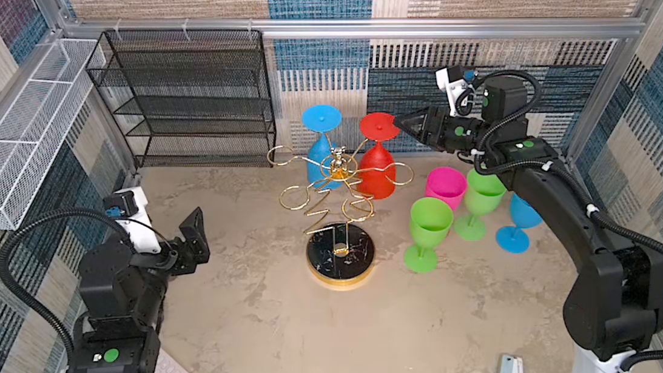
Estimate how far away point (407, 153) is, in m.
1.272
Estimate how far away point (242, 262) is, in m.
1.027
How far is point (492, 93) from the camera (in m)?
0.702
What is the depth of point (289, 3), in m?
0.935
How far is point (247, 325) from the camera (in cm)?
93.6
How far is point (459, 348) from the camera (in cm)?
89.6
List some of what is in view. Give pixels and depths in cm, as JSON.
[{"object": "silver stapler", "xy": [511, 372], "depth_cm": 84.6}]
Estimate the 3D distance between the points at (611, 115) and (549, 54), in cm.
21.7
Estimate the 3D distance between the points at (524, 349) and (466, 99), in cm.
50.0
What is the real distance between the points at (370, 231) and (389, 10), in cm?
48.2
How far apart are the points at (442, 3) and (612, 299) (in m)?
0.676
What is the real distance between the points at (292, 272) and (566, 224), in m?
0.592
